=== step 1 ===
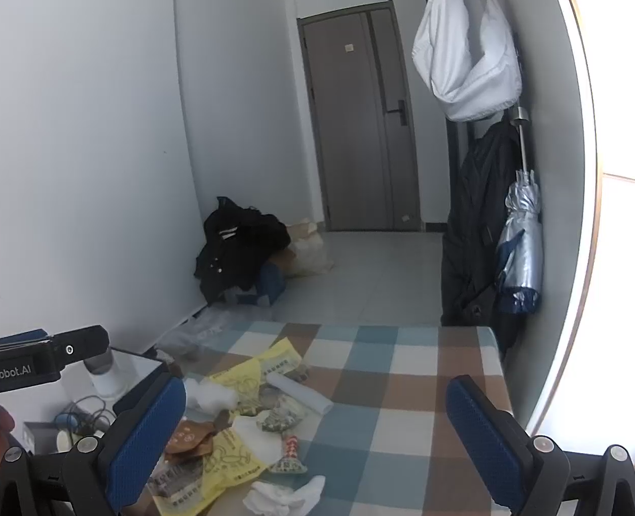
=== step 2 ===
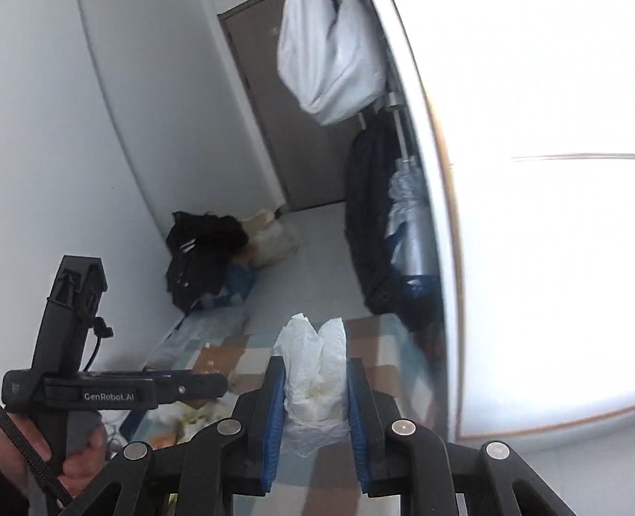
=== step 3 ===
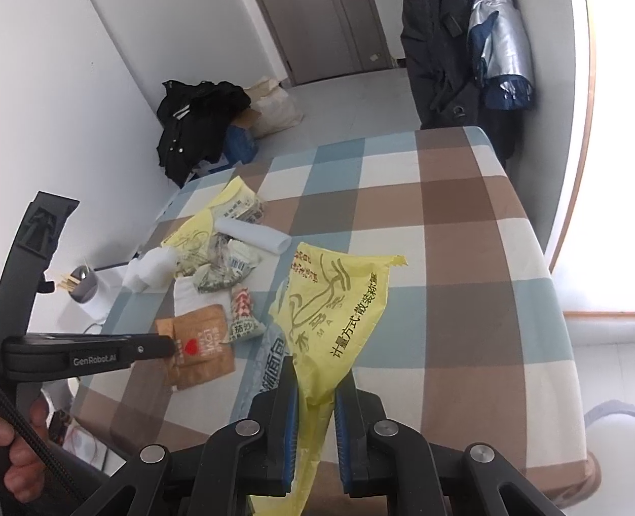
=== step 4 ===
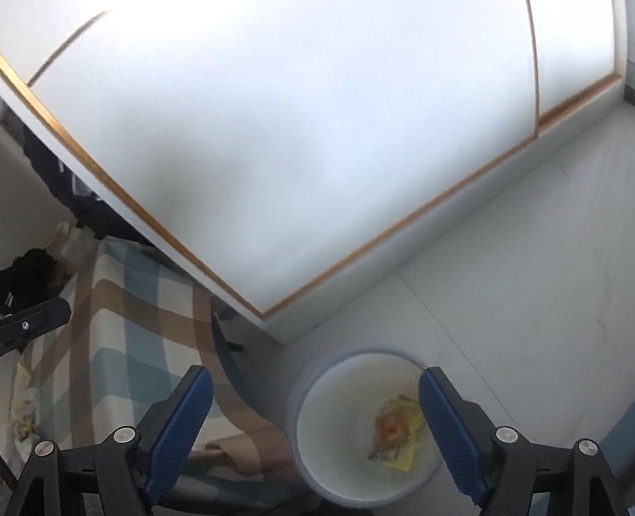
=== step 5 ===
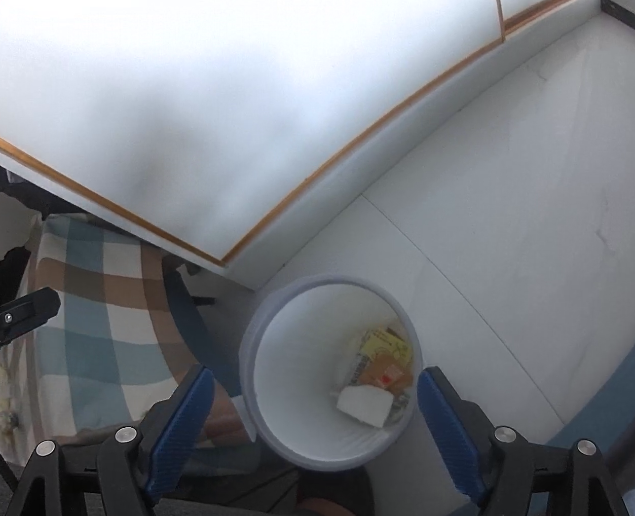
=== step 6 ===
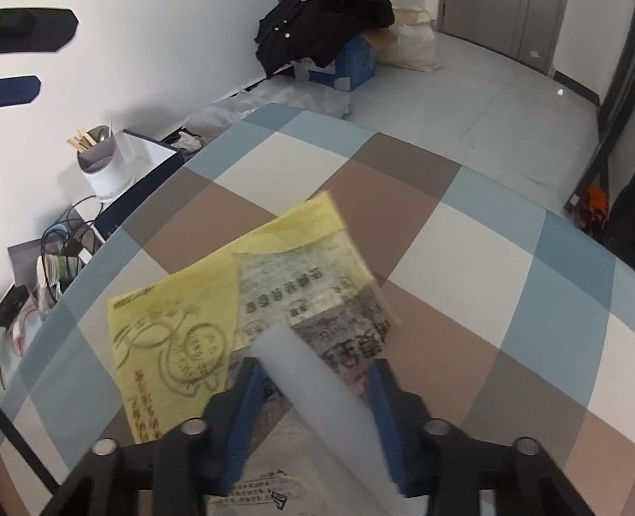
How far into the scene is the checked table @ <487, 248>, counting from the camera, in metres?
0.152 metres

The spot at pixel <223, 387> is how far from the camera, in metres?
0.118 metres

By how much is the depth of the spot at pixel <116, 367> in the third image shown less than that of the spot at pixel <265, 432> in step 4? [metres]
0.134 metres

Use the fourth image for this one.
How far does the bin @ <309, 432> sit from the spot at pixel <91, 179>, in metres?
0.420 metres

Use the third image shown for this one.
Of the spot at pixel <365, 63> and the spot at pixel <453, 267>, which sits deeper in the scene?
The spot at pixel <365, 63>

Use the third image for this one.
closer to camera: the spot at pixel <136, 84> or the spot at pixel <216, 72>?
The spot at pixel <136, 84>

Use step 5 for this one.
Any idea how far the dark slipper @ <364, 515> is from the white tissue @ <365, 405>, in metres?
0.176 metres

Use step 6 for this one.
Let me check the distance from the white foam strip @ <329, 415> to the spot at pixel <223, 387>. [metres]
0.047 metres

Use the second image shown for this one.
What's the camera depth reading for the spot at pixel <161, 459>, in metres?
0.061 metres

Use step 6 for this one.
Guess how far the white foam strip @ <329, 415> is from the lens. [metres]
0.102 metres

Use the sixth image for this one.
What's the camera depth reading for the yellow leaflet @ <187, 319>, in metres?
0.134 metres

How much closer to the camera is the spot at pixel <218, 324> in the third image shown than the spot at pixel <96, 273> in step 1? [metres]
0.702 metres

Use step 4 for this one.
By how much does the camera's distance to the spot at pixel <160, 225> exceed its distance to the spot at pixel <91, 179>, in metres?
0.086 metres

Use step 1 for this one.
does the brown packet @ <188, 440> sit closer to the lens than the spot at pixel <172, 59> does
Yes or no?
Yes

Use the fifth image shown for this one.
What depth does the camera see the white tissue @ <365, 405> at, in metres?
0.423 metres

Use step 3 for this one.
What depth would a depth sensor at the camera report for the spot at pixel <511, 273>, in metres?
0.194 metres

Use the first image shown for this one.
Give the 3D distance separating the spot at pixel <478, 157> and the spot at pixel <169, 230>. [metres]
1.228 metres

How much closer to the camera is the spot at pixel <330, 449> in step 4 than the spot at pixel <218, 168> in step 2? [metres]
1.675 metres

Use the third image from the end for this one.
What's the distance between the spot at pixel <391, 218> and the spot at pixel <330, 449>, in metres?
0.408 metres

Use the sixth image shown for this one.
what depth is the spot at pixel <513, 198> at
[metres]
0.170 metres

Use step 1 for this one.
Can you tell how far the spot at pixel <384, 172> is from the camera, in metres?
2.485 metres

